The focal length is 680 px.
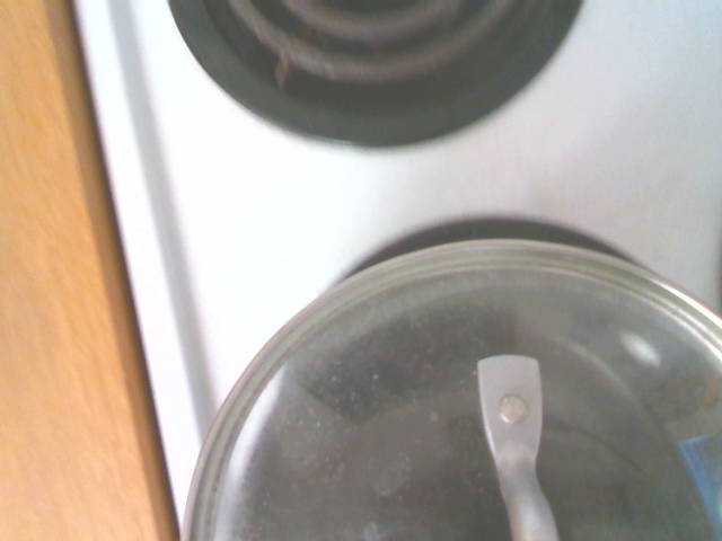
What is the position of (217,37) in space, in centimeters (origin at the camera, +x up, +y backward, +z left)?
(9.5, -28.8, 6.1)

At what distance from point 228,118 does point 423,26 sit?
0.090 m

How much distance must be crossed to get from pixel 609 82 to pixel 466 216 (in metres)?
0.080

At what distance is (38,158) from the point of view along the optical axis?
28.9 centimetres

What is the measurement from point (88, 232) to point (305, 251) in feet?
0.298

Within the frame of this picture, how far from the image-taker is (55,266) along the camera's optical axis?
0.287 meters

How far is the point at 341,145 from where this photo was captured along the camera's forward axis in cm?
28.7

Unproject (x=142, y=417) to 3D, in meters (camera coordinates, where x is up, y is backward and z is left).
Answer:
(-0.064, -0.289, 0.092)

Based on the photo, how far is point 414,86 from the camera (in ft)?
0.935

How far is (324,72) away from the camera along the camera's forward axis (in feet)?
0.940

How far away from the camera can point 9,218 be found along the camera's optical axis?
0.288 metres

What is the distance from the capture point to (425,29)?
0.934 feet

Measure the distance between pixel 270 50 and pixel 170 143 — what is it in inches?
2.26

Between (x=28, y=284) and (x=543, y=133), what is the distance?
222mm

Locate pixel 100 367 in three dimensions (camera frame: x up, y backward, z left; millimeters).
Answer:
(-43, -285, 108)

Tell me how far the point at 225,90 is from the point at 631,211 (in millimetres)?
175

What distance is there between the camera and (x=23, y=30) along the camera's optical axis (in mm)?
295

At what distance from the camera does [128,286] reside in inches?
11.55
